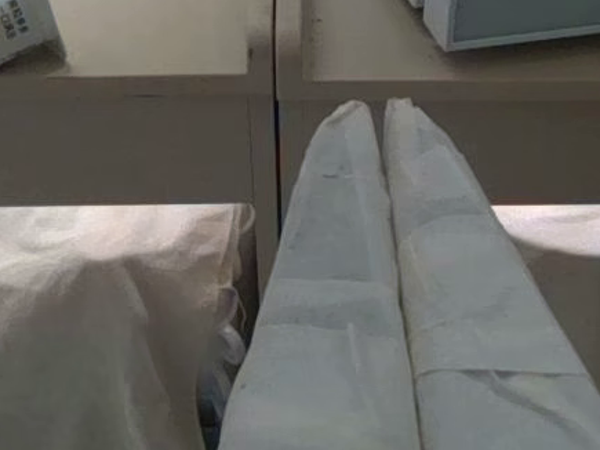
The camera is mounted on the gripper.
### Tell me how far into the scene pixel (65, 64) sits, measured from the camera.
A. 31.7 centimeters
B. 52.5 centimeters
B

### I want to know how far pixel (495, 50) is from the camera.
A. 118.1 centimeters
B. 54.1 centimeters
B

### Need the farther of pixel (109, 221) and pixel (43, 36) from the camera.
A. pixel (43, 36)
B. pixel (109, 221)
B

### Pixel (442, 8) vs pixel (242, 285), which is nearer the lens?
A. pixel (242, 285)
B. pixel (442, 8)
B

### What distance separates pixel (134, 142) from the camera?
A. 55.0 centimeters
B. 28.7 centimeters
C. 15.0 centimeters
A

### Not the pixel distance, the real one: how far is pixel (442, 8) from pixel (43, 36)?
A. 15.6 centimeters
B. 7.3 centimeters
C. 10.7 centimeters
D. 22.9 centimeters
D

